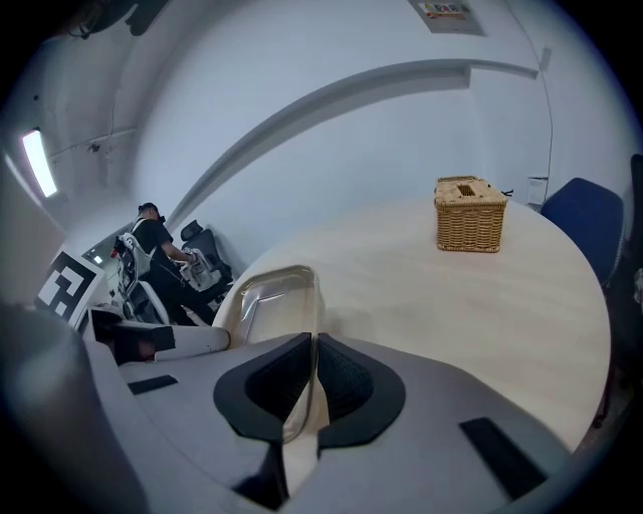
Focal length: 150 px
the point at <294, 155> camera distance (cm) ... 99.7
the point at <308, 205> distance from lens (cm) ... 118.7
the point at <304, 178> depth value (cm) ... 107.5
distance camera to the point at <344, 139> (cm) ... 86.4
